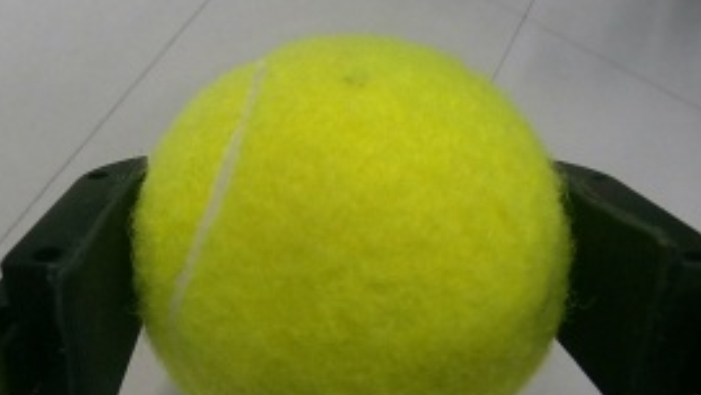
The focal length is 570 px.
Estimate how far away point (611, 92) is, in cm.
19.4
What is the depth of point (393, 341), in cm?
7.6
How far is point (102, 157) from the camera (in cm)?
15.6
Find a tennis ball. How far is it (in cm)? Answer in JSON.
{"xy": [351, 224], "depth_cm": 7.5}
